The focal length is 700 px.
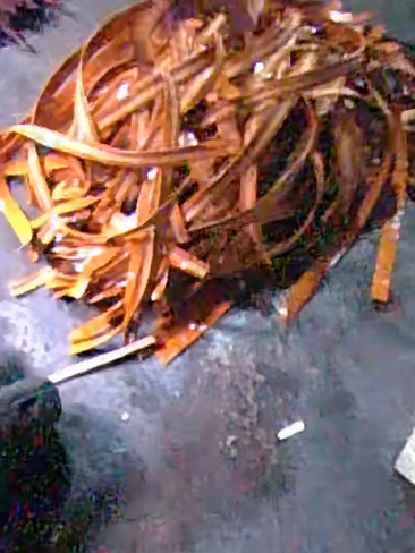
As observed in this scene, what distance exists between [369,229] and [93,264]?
270 mm

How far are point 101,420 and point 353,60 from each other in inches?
16.59

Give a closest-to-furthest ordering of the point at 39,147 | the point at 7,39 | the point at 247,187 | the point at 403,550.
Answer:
the point at 403,550 < the point at 247,187 < the point at 39,147 < the point at 7,39

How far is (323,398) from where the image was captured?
1.995 feet

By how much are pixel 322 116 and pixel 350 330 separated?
0.655 feet

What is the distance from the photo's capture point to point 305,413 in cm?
60.1

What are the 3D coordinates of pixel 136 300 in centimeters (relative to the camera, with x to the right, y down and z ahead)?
(-6.4, 2.2, 62.7)

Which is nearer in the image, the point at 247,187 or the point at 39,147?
the point at 247,187

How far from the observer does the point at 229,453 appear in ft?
1.912

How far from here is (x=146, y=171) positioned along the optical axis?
60.8cm

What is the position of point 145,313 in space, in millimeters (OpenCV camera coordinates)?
(-55, 33, 625)

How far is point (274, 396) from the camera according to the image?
1.993 ft

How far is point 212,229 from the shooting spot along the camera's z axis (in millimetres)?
609

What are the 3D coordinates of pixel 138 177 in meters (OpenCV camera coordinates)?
(-0.061, -0.087, 0.616)

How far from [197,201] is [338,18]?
35.2cm

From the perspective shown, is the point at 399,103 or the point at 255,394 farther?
the point at 399,103

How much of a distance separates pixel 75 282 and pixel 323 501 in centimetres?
28.9

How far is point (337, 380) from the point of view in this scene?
0.618 meters

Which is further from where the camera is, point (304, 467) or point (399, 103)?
point (399, 103)

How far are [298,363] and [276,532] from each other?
146mm

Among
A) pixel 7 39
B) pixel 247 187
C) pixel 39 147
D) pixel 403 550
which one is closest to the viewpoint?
pixel 403 550

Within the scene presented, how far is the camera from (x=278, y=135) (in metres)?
0.601

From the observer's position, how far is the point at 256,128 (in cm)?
60.0
